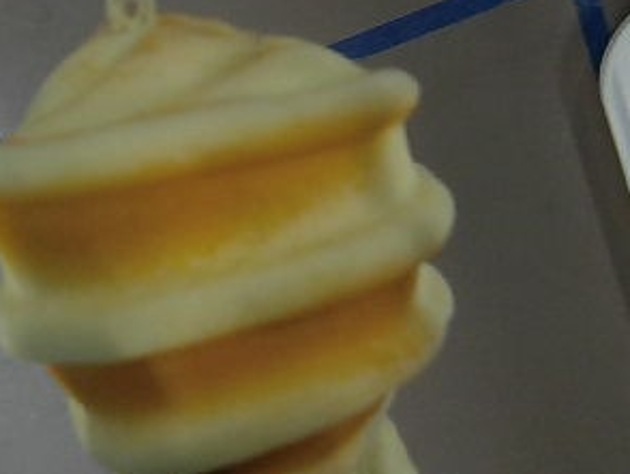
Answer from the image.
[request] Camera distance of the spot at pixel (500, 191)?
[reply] roughly 16.5 in
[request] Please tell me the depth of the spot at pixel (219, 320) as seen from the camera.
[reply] roughly 4.5 in
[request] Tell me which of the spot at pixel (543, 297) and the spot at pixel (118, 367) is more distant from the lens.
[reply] the spot at pixel (543, 297)
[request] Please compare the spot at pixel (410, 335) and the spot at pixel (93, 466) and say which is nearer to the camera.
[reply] the spot at pixel (410, 335)
